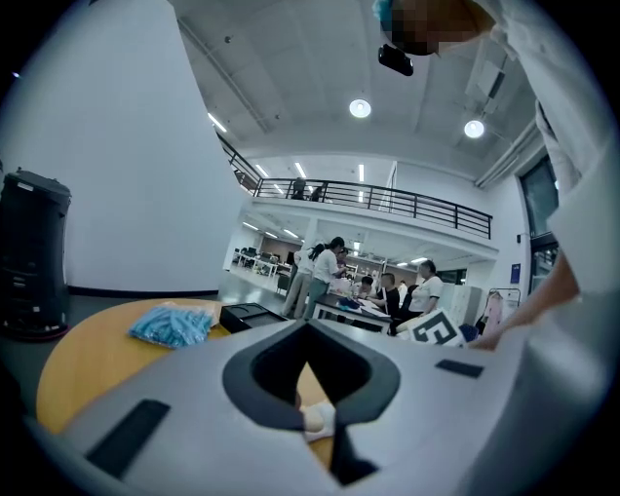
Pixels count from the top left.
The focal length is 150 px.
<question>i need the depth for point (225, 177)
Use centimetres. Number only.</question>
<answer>208.3</answer>
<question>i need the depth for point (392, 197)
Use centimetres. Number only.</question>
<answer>377.9</answer>
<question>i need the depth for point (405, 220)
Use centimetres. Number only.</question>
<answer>316.9</answer>
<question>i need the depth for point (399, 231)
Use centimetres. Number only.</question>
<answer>329.1</answer>
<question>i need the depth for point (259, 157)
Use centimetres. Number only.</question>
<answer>519.5</answer>
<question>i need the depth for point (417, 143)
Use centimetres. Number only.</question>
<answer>337.5</answer>
